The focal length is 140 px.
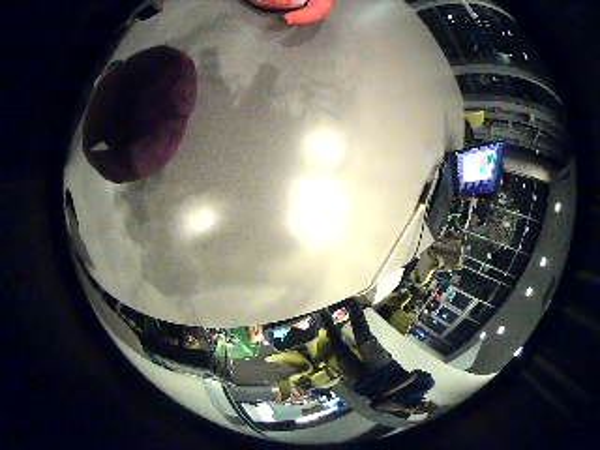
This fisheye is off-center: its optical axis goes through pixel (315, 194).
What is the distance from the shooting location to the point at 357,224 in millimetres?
201

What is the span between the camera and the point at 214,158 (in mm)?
99

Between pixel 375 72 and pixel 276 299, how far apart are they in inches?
14.04

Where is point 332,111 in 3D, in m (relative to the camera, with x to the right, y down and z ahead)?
(0.016, -0.085, 0.142)

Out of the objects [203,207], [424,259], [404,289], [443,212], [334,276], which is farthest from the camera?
[424,259]

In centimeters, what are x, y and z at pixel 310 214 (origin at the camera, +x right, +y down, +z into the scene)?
(-0.9, 2.9, 15.7)

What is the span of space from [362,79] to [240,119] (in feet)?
0.521

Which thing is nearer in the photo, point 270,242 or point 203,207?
point 203,207

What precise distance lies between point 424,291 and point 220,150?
3.895 meters

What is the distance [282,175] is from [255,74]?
3.89 inches

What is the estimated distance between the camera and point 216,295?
0.382 ft

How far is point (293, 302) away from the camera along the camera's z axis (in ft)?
0.580

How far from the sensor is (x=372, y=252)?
0.243m

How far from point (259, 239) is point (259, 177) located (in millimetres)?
63

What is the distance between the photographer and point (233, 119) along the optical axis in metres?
0.099

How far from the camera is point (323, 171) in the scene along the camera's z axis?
0.502 feet

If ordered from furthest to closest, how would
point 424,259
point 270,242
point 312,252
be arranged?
point 424,259 > point 312,252 > point 270,242

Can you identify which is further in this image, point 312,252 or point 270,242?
point 312,252

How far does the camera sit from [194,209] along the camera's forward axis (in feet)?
0.317

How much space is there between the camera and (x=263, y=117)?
0.111m

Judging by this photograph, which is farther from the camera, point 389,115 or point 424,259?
point 424,259

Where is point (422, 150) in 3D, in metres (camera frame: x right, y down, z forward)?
(0.239, -0.086, 0.269)

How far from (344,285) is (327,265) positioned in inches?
3.40
